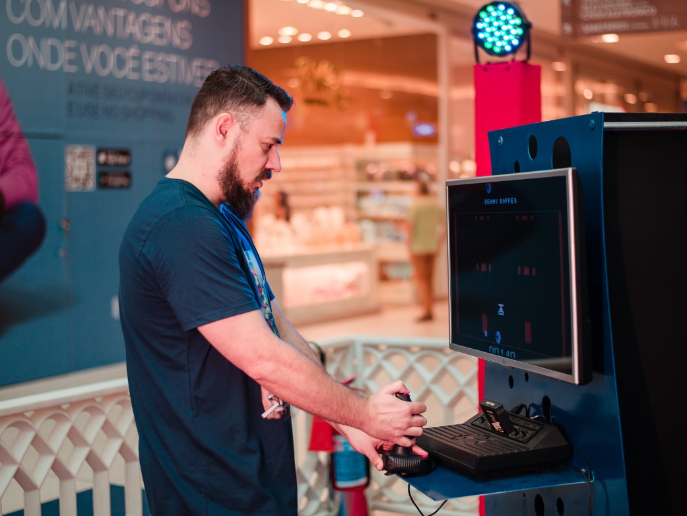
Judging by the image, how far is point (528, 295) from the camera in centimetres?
176

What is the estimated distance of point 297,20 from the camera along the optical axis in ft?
34.4

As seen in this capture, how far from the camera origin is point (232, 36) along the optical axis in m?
7.54

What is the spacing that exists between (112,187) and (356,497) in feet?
12.8

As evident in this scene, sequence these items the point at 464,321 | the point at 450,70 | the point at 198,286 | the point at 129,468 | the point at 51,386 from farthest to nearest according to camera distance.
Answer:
1. the point at 450,70
2. the point at 51,386
3. the point at 129,468
4. the point at 464,321
5. the point at 198,286

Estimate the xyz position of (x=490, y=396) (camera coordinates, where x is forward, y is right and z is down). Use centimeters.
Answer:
(218, 40, 37)

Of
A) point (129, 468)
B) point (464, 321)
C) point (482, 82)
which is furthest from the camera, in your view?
point (129, 468)

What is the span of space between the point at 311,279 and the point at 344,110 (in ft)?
10.1

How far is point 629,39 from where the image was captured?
12.5 m

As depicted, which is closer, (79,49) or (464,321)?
(464,321)

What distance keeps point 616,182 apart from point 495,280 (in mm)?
367

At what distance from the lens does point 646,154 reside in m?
1.69

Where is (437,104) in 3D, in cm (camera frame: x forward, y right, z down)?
(1195, 140, -228)

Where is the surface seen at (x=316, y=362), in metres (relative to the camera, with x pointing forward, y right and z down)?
(1.71, -0.06, 0.22)

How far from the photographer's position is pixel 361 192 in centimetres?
1237

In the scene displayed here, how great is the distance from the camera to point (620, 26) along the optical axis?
6.89 metres

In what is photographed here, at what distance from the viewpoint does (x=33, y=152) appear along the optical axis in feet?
19.5

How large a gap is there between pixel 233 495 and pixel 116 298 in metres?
5.16

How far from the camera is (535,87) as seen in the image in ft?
8.28

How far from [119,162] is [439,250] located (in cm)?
674

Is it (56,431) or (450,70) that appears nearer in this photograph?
(56,431)

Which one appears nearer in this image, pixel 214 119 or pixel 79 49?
pixel 214 119

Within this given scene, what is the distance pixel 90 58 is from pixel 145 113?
689 millimetres
